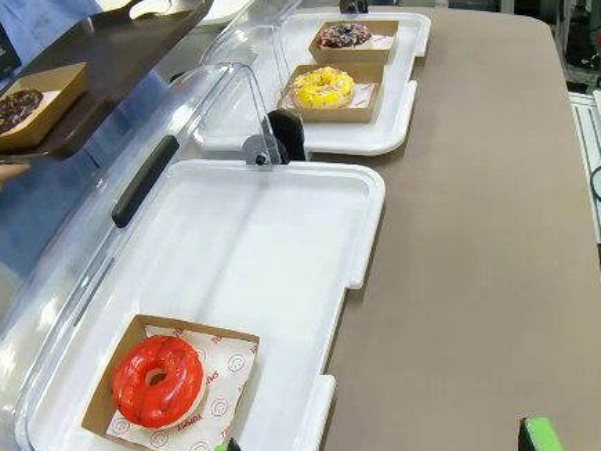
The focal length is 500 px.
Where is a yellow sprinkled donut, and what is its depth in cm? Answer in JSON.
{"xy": [326, 87], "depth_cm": 69.7}
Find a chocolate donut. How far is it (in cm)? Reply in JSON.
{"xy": [339, 36], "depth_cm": 79.0}
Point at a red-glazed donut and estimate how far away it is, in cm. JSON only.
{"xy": [160, 378], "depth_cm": 44.3}
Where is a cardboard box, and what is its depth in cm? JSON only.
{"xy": [382, 26], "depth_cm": 84.2}
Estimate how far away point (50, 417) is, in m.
0.448
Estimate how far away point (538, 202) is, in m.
0.563
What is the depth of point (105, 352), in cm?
49.3
